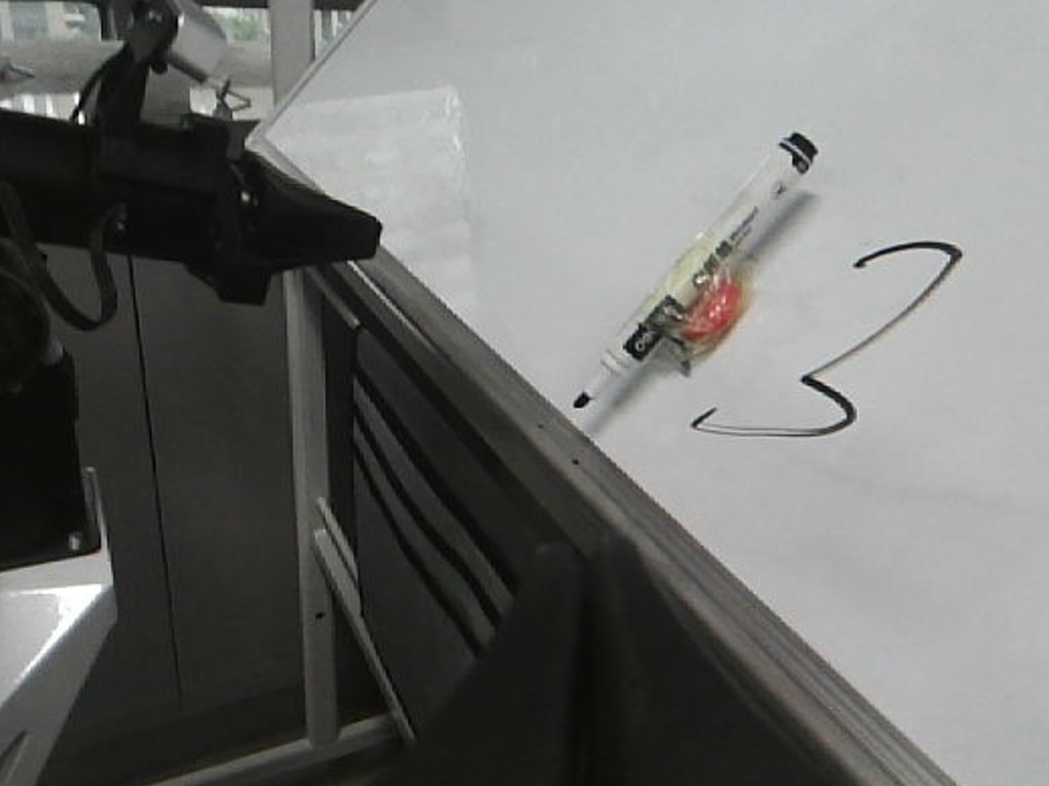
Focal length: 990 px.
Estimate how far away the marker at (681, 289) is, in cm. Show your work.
Actual size ≈ 13.2 cm
Opposite edges: (589, 403), (805, 138)
Apparent size = √((805 − 589)² + (403 − 138)²) = 342 px
Distance from the camera = focal length × actual size / apparent size = 990 × 13.2 / 342 = 38.2 cm
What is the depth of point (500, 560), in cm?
55.0
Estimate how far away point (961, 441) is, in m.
0.300
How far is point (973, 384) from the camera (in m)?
0.308
